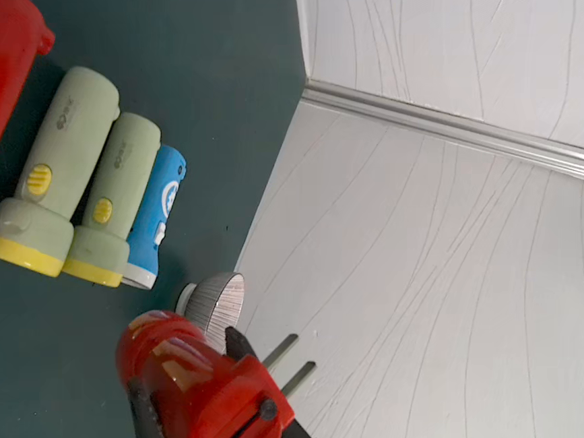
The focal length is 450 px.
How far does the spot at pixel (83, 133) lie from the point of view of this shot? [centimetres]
Approx. 27.4 centimetres
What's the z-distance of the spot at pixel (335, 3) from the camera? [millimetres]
Approx. 680 millimetres
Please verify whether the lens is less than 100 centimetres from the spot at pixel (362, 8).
Yep
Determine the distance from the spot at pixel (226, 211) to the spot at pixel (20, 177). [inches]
Approx. 14.8 inches
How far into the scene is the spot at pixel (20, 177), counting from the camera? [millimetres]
Approx. 263 millimetres
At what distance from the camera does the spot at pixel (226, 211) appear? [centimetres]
Approx. 63.1 centimetres
